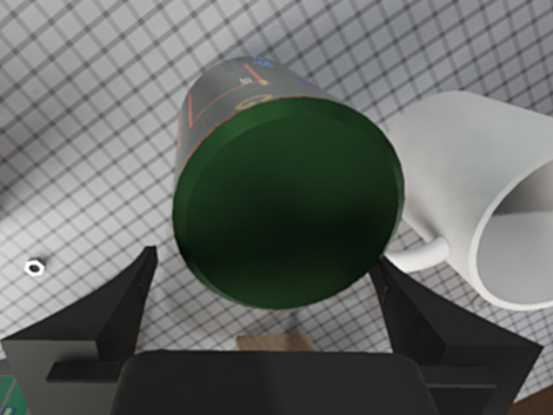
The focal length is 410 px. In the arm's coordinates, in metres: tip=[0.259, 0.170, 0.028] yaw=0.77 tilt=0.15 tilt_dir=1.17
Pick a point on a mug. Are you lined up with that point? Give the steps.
Mug: at (533, 222)
Spot straight below the gripper: (238, 177)
Gap right in the picture ~ 0.152 m
Gap up in the picture ~ -0.015 m
Picture right, in the arm's axes = (cos(yaw), sin(yaw)) = (cos(0.77), sin(0.77)) = (0.718, 0.696)
Picture up, in the arm's axes = (-sin(yaw), cos(yaw)) = (-0.696, 0.718)
Move = gap right * picture right + gap up * picture up = 0.152 * (0.718, 0.696) + (-0.015) * (-0.696, 0.718) = (0.120, 0.095) m
New position = tip + move = (0.259, 0.170) + (0.120, 0.095) = (0.379, 0.265) m
Length of the move = sqrt(0.120**2 + 0.095**2) = 0.153 m
Lined up (within 0.02 m)? 0.153 >= 0.02, so no
